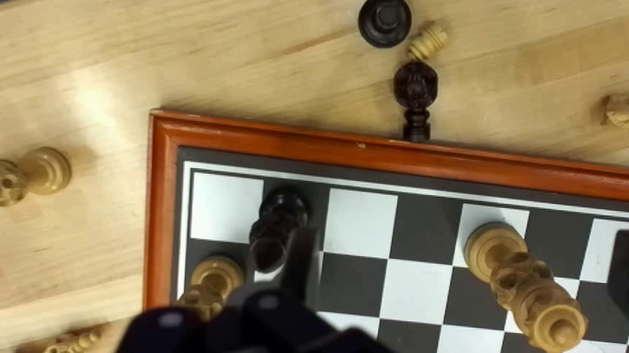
farther from viewpoint the spot at pixel x=401, y=252 vs the spot at pixel x=259, y=239 = the spot at pixel x=401, y=252
the spot at pixel x=449, y=233 z distance from camera = 0.313 m
the spot at pixel x=294, y=278 or the spot at pixel x=460, y=241 in front = the spot at pixel x=294, y=278
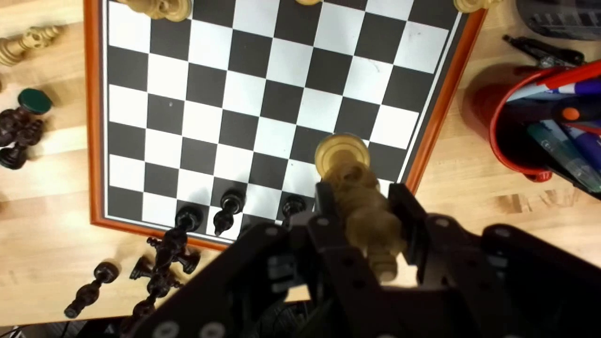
the spot at pixel x=500, y=43 z distance from camera = 0.337 m
the spot at pixel x=188, y=304 or the spot at pixel x=168, y=95 in front = the spot at pixel x=188, y=304
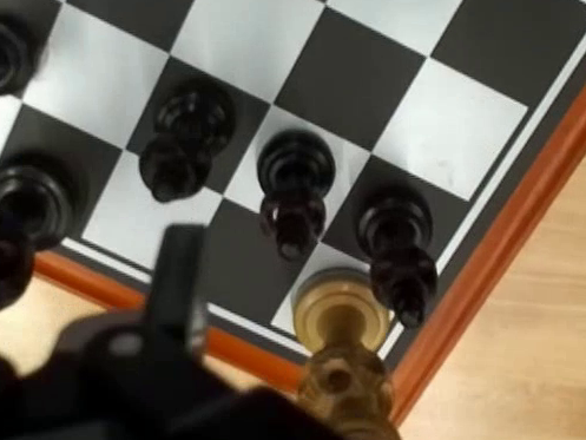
the spot at pixel x=447, y=241 z distance from camera = 0.319 m
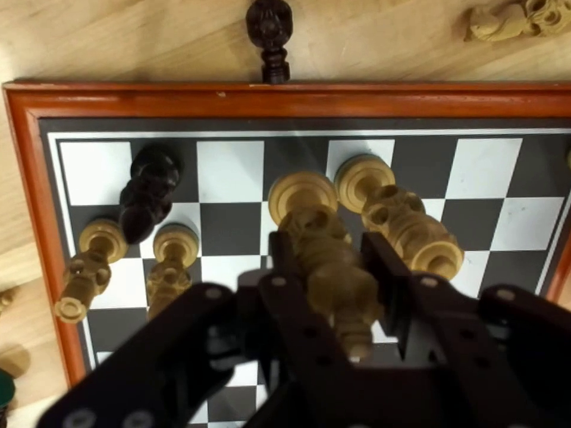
the spot at pixel x=559, y=83 z distance from camera = 0.277 m
